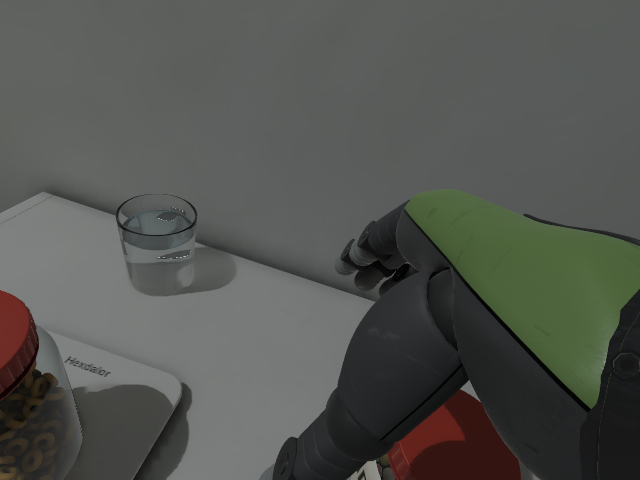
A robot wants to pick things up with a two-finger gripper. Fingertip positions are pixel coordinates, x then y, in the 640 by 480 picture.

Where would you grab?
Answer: [[114, 252], [200, 247]]

